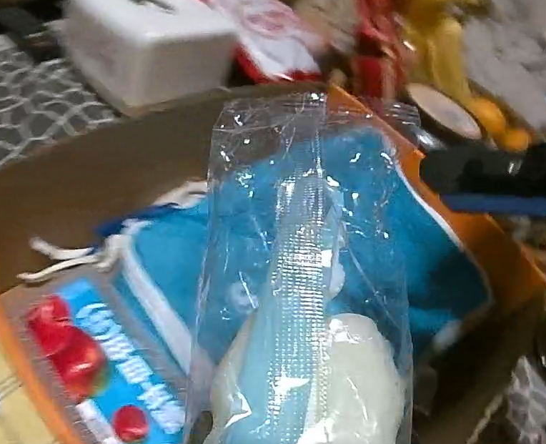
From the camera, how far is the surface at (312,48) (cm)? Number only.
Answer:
50.4
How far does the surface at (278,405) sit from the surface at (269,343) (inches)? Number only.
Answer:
0.5
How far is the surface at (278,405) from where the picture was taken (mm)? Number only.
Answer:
81
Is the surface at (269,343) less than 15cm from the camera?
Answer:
yes
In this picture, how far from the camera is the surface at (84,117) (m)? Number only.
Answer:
0.380
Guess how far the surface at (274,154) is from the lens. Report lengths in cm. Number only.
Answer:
12.2
